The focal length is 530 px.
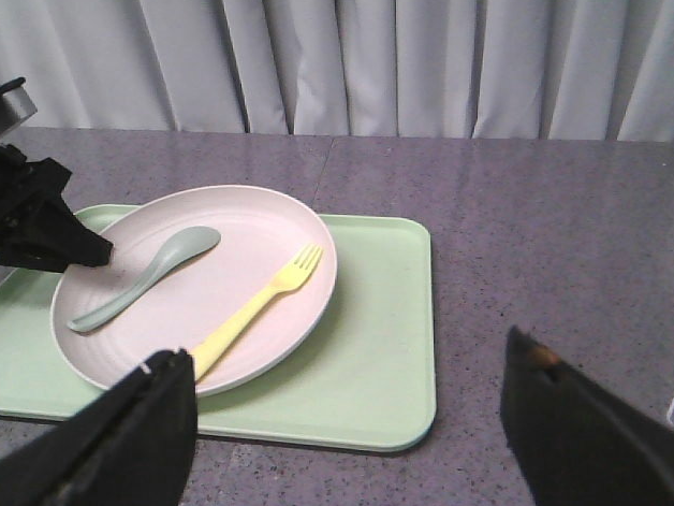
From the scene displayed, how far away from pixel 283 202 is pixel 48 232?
19.8cm

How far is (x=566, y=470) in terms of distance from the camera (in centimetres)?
8.8

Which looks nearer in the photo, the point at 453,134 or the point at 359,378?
the point at 359,378

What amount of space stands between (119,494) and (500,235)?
0.488m

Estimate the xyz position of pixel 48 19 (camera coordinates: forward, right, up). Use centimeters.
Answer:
(70.4, -38.6, 31.2)

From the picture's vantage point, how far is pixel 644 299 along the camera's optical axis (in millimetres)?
447

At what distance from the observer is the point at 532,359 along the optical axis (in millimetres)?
101

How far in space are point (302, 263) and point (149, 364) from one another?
1.233 feet

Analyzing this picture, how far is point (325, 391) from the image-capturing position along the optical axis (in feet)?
1.214

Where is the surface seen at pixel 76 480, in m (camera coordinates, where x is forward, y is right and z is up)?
(0.070, -0.034, -0.030)

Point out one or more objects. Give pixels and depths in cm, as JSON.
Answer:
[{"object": "tray", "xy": [381, 317], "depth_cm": 42.9}, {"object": "plate", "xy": [264, 235], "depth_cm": 50.8}]

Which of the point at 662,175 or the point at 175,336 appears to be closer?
the point at 175,336

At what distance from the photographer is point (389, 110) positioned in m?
0.716

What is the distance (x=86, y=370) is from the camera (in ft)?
1.213

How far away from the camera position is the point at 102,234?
0.475 meters

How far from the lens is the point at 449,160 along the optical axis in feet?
2.185

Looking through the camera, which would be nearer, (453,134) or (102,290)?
(102,290)

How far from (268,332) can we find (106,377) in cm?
11.8
